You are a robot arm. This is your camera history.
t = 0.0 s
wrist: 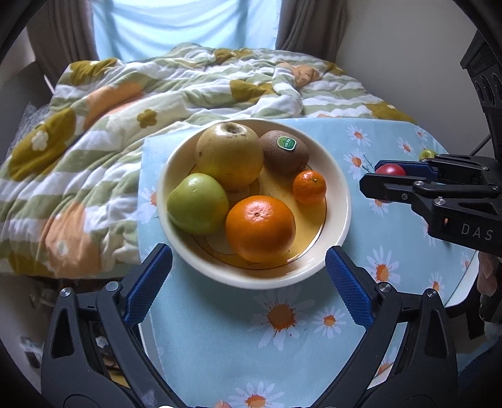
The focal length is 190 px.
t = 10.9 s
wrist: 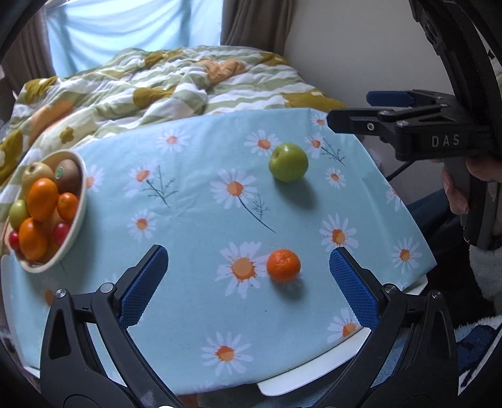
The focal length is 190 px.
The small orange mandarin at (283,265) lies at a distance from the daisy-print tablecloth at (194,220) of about 115 millimeters.
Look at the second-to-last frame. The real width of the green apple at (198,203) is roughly 52 millimeters.
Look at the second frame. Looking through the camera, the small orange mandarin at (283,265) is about 182 millimeters away.
